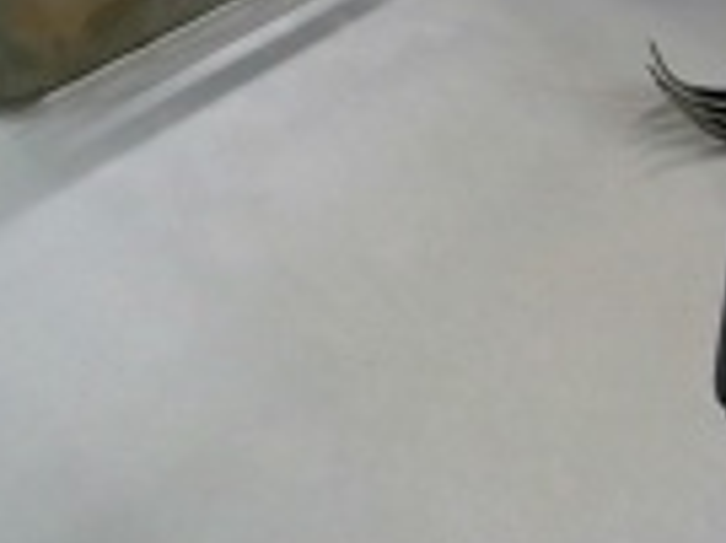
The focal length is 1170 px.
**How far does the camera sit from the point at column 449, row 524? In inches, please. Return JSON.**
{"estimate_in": 9.0}

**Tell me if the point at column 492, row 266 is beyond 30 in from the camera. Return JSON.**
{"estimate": false}

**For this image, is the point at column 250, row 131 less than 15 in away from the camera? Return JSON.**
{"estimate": true}

